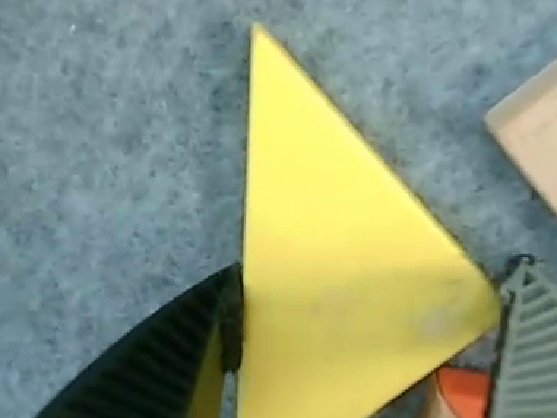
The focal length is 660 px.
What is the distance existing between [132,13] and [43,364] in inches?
2.91

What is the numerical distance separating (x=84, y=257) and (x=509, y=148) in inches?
3.09

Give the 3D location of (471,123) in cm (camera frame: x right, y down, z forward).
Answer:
(3.3, -1.4, 11.1)

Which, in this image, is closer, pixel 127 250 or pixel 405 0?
pixel 405 0

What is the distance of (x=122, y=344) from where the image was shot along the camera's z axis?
10.4 cm

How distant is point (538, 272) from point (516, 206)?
0.012 metres

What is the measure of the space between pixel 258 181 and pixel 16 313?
5.7 cm

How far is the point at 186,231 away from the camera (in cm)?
12.2

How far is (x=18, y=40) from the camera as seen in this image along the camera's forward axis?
10.9 cm

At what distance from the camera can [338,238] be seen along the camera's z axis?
0.114 metres

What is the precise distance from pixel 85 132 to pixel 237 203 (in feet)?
0.096

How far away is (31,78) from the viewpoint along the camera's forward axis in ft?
0.367

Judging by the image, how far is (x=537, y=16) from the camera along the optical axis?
0.337 feet

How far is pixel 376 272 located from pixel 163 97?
0.047 m

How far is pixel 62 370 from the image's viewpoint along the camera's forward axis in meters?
0.137

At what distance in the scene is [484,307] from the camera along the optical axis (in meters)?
0.115

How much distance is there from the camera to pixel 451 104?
0.359 ft

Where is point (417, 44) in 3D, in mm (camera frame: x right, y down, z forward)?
(22, -27, 106)

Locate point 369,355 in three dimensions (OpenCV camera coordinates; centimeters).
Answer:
(1.7, 2.7, 12.1)
